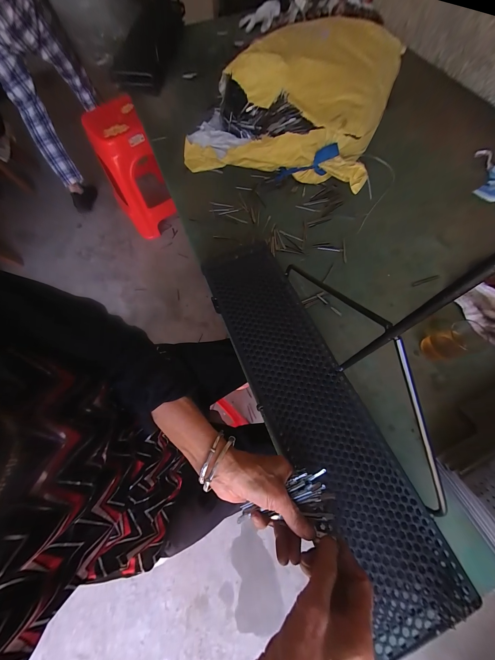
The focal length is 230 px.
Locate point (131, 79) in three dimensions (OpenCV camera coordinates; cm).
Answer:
(-39.0, -84.2, 76.5)

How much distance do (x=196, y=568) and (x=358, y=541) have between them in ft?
2.812

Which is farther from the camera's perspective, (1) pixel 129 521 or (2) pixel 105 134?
(2) pixel 105 134

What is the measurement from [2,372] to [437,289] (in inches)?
26.71

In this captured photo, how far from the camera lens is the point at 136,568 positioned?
0.330 meters

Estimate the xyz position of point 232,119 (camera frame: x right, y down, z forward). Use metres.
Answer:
(-0.041, -0.560, 0.605)

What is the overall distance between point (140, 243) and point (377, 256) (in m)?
1.306

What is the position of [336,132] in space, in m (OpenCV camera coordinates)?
(0.204, -0.450, 0.518)

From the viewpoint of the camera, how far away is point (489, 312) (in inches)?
17.74

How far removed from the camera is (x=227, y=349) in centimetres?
53.1

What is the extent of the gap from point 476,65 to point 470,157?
422mm

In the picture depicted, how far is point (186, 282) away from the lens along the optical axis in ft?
4.043

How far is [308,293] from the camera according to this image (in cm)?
50.5

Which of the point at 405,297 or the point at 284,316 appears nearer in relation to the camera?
the point at 284,316

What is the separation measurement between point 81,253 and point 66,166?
0.465 metres

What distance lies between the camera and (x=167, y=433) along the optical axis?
29.1 centimetres

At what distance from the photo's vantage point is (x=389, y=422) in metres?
0.398

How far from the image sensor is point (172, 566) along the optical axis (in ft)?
2.709

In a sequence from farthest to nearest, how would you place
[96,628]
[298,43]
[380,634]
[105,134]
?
[105,134] > [96,628] > [298,43] > [380,634]

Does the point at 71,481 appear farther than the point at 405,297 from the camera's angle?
No

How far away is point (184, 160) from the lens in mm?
604

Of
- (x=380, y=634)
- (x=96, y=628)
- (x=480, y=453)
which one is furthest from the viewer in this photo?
(x=96, y=628)

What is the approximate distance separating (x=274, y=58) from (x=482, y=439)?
0.844 meters
